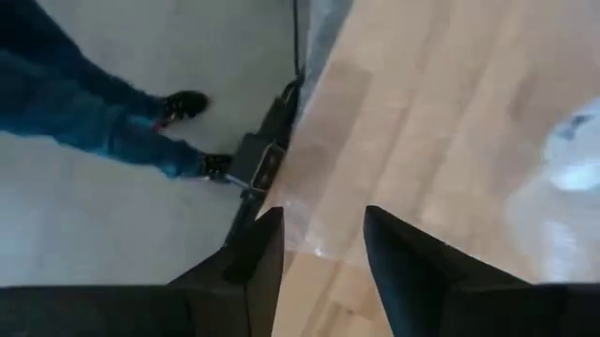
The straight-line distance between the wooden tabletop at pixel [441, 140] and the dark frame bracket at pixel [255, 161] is 169 millimetres.
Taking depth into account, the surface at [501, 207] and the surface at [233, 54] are 1156 millimetres apart.
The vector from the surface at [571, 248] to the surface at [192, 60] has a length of 1303 millimetres.
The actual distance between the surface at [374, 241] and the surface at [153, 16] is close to 1539 millimetres.
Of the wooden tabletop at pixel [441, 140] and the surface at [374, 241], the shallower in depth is the surface at [374, 241].
